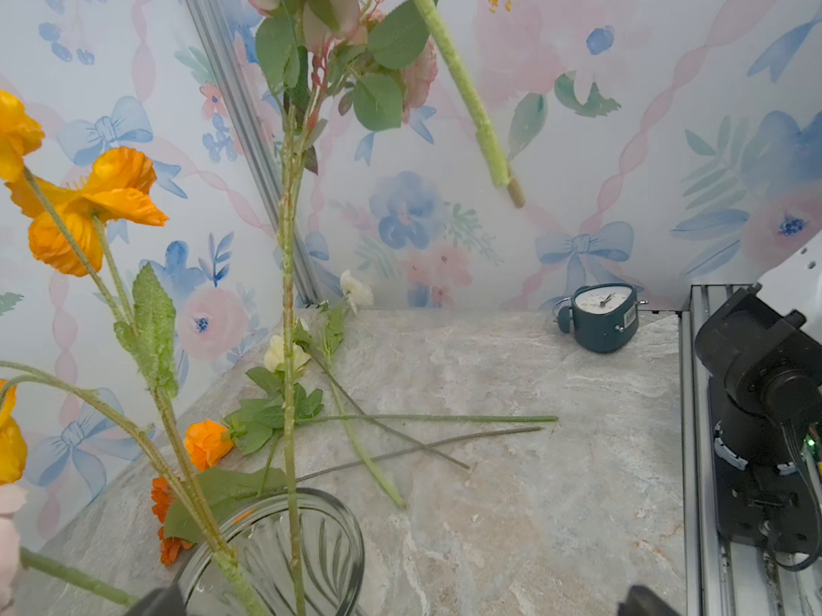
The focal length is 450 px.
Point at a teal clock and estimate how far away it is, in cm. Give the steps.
Location: (596, 314)
Endpoints: (597, 285), (597, 352)
Span in pixels = 352 - 285 = 67 px
True span ≈ 9.0 cm
Depth = focal length · true span / span in pixels = 450 · 9.0 / 67 = 60.4 cm
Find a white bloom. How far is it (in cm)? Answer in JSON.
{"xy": [358, 292], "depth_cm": 84.0}
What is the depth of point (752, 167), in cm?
56.1
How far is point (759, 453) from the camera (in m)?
0.408
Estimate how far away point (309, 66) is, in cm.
26.9
